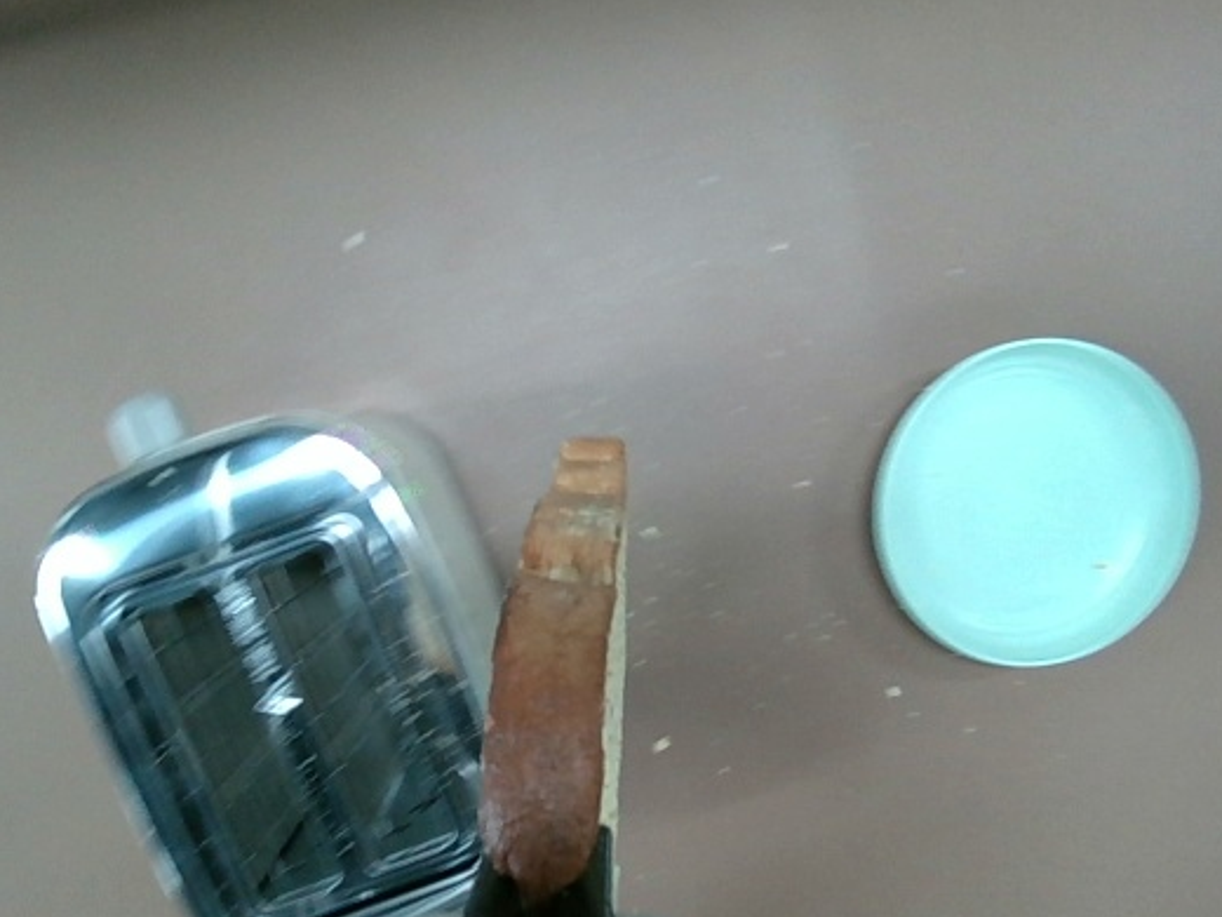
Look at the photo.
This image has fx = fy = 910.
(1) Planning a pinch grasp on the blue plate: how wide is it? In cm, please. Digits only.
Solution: 20.1
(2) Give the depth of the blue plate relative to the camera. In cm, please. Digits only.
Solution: 56.2
